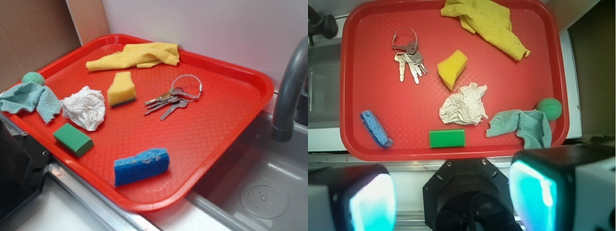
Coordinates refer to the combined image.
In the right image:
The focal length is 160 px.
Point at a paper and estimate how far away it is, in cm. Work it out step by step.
Location: (464, 104)
Edges: (443, 103), (483, 103)
Size in pixels = 483 − 443 = 40 px
Actual size ≈ 6.8 cm
Distance from the camera = focal length × actual size ÷ size in pixels = 160 × 6.8 ÷ 40 = 27.2 cm
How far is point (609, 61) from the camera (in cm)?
23.0
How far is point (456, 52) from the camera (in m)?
0.266
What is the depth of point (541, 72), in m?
0.299
